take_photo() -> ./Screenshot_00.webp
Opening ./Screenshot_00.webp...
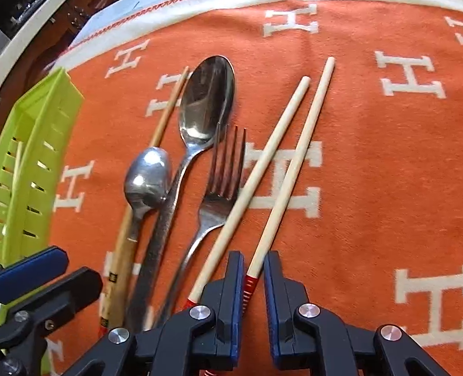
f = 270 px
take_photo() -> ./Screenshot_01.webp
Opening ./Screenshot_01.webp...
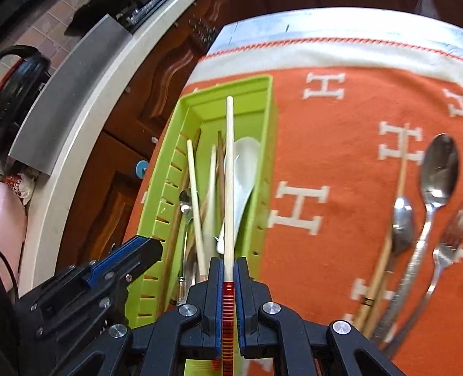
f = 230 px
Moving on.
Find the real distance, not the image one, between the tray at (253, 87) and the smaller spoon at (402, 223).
0.190 meters
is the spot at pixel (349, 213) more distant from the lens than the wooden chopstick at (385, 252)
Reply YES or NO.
YES
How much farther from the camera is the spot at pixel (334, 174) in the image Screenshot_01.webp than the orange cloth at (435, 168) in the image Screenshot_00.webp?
0.074 meters
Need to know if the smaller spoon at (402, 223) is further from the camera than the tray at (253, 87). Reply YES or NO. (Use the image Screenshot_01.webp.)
NO
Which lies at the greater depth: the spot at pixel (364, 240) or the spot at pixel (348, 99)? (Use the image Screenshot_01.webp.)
the spot at pixel (348, 99)
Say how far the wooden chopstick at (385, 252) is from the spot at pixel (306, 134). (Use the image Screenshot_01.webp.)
0.134 meters
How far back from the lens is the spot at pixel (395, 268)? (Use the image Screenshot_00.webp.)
0.104 meters
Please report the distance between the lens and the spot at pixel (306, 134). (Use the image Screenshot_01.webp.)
0.215 meters
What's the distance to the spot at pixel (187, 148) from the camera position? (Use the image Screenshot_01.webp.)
0.253 meters
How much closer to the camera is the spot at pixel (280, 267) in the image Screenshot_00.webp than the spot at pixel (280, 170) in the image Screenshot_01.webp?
0.107 meters
